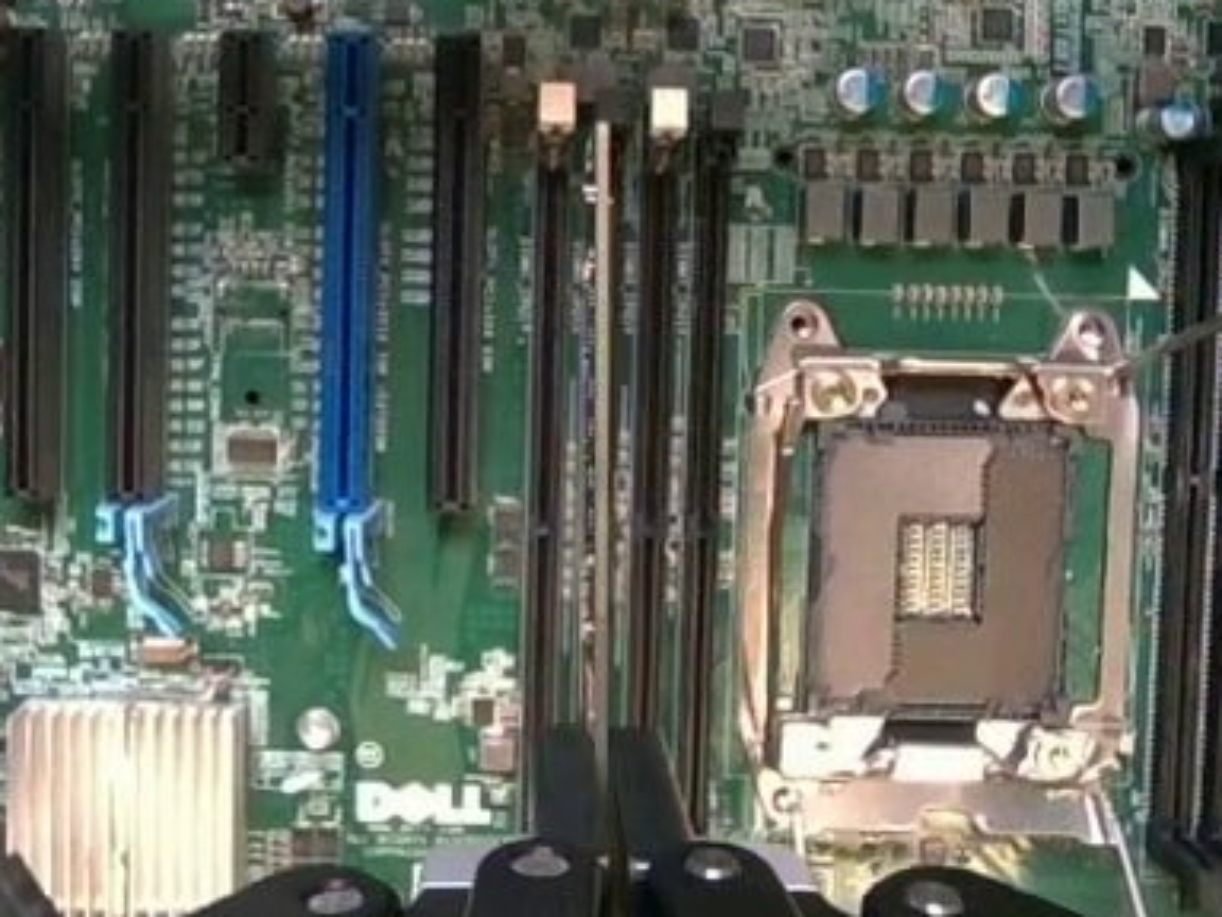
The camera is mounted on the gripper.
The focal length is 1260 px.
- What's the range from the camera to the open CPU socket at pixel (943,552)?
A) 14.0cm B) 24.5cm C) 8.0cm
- B
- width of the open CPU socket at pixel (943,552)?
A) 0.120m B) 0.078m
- B
